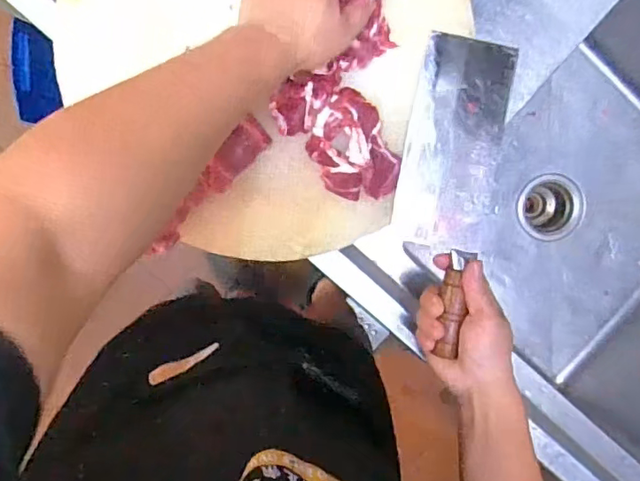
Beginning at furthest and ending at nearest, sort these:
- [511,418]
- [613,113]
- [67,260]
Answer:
[613,113]
[511,418]
[67,260]

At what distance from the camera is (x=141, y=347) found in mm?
569

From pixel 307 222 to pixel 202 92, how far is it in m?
0.20

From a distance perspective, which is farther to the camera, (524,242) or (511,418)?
(524,242)

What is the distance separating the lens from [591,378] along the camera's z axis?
2.845 feet

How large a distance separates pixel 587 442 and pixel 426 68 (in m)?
0.48

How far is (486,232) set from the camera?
875 mm

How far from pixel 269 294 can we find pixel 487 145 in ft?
2.43

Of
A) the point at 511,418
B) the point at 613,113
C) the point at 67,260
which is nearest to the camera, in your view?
the point at 67,260

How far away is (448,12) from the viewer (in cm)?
51.9

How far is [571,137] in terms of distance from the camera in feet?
2.88

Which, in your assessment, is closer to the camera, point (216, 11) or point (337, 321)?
point (216, 11)

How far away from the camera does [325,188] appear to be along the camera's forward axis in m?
0.53

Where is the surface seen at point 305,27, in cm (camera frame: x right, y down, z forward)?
(-1.1, -16.3, 41.7)

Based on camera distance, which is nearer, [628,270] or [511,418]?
[511,418]

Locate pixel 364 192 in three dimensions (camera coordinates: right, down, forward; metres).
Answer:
(0.044, -0.047, 0.528)

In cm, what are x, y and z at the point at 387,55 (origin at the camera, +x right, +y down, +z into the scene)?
(6.5, -17.8, 52.3)

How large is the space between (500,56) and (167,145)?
1.117ft

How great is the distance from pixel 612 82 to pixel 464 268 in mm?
537

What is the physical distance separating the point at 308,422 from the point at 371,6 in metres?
0.38

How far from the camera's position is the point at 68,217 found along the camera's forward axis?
0.907 feet

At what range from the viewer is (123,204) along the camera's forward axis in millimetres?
313

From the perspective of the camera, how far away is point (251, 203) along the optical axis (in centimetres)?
52.6
